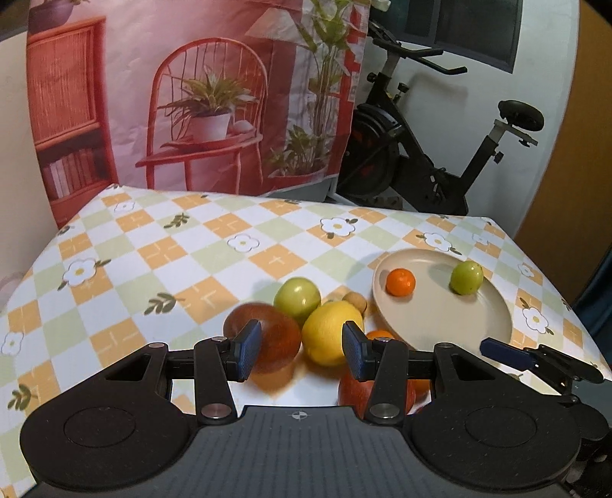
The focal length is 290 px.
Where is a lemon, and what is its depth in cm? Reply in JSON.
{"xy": [332, 332], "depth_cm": 23.2}
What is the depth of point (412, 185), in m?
1.257
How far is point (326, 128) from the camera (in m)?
1.156
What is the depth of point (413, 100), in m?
1.304
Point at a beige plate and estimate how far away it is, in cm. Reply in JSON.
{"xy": [493, 326], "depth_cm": 30.0}
